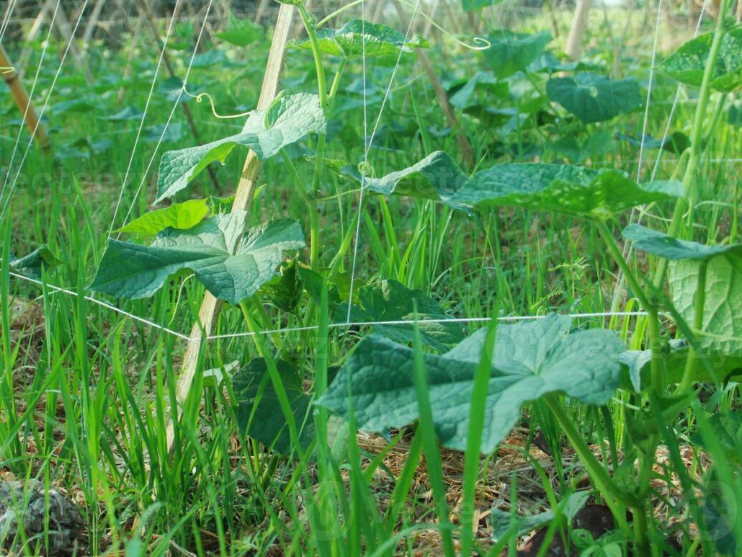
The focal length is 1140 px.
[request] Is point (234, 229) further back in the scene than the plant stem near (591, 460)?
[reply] Yes.
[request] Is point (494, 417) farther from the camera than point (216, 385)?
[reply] No.
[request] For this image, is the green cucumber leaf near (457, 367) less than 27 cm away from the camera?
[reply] No.
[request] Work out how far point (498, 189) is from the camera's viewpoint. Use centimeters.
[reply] Roughly 64.5 cm.
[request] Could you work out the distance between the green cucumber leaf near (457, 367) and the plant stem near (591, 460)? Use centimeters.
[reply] Roughly 10.1 cm.
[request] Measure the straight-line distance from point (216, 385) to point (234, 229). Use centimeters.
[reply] Roughly 14.7 cm.
